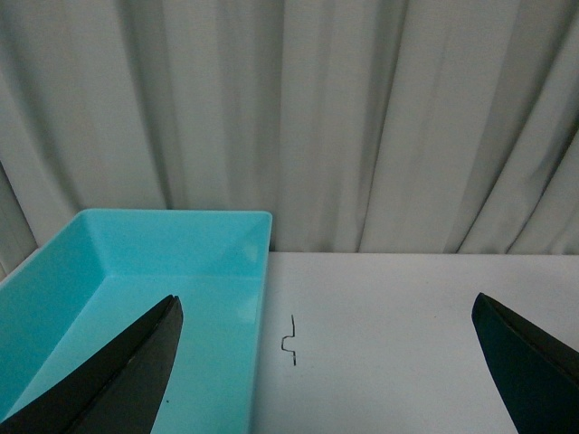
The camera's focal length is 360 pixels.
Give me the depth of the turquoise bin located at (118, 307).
The turquoise bin located at (118, 307) sits about 17.4 in away.

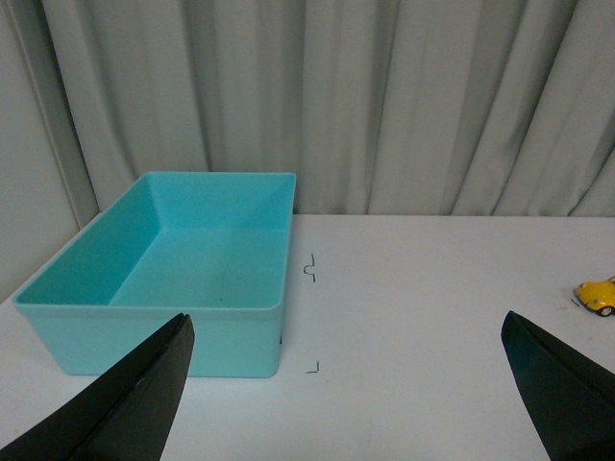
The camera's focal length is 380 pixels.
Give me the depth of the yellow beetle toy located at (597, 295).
The yellow beetle toy located at (597, 295) sits about 18.6 in away.

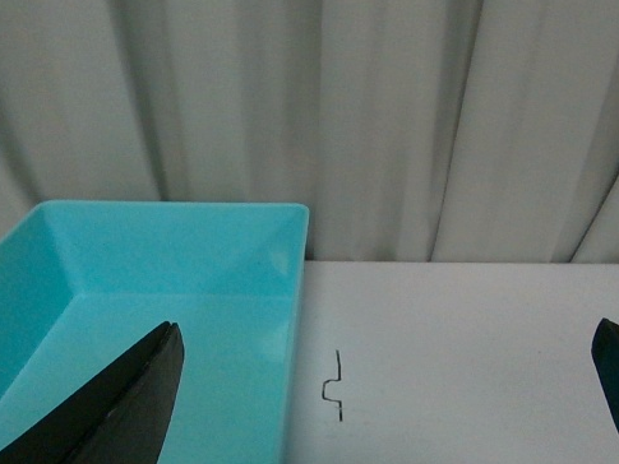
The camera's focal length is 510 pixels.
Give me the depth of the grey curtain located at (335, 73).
The grey curtain located at (335, 73) sits about 16.8 in away.

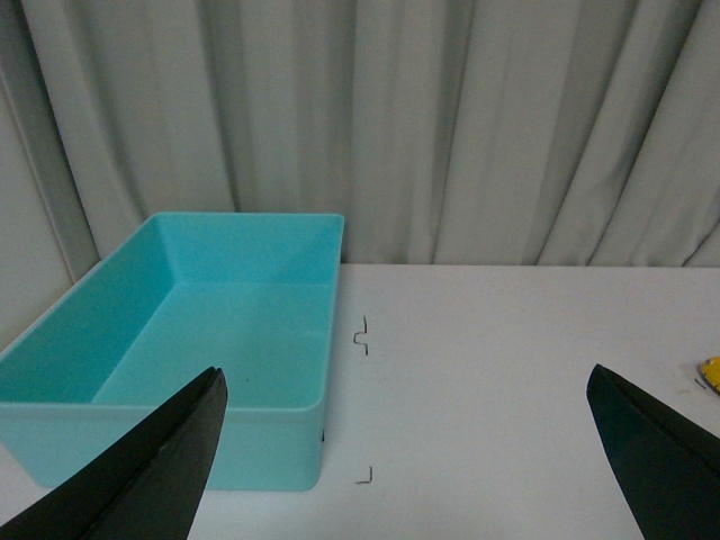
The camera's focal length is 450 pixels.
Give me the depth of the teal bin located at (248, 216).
The teal bin located at (248, 216) sits about 21.2 in away.

